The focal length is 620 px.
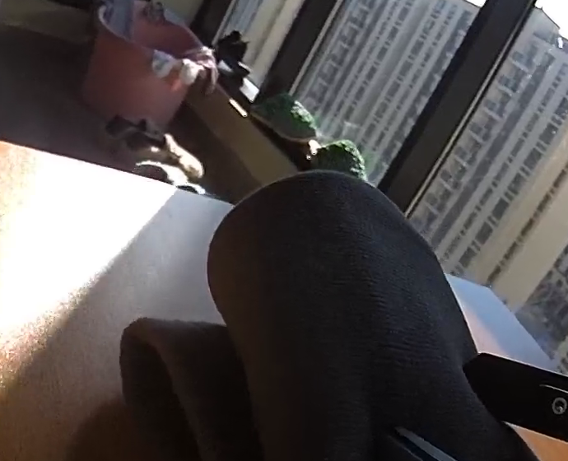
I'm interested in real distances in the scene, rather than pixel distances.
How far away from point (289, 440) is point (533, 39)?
1.423 meters

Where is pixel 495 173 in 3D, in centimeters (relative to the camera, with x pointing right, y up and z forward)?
(49.2, 13.8, 138.0)

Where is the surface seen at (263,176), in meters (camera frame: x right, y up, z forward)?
(-0.058, 0.159, 1.830)

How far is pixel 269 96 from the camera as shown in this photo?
80.73 inches

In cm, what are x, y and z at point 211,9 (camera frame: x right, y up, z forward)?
(-28.3, 94.2, 250.6)

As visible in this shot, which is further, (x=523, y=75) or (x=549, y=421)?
(x=523, y=75)

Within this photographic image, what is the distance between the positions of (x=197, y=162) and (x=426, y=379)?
5.442ft

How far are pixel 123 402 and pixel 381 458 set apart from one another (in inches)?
3.58

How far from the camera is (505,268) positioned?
4.400 feet

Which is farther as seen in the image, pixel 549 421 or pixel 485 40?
pixel 485 40

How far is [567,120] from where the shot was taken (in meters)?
1.261

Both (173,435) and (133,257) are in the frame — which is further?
(133,257)

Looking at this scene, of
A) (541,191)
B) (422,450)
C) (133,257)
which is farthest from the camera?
(541,191)

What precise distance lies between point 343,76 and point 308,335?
1791 millimetres

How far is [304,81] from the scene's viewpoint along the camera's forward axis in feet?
6.571

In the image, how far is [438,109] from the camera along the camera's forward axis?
1420 millimetres

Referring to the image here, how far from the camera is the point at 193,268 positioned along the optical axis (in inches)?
10.93

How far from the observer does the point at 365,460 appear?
0.418 ft

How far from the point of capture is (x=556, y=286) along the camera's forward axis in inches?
49.28

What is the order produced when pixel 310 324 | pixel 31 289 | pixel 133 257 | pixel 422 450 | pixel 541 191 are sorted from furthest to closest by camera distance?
pixel 541 191 → pixel 133 257 → pixel 31 289 → pixel 310 324 → pixel 422 450

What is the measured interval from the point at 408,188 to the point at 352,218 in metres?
1.352

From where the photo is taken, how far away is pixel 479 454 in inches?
5.49

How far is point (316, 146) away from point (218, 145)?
369 millimetres
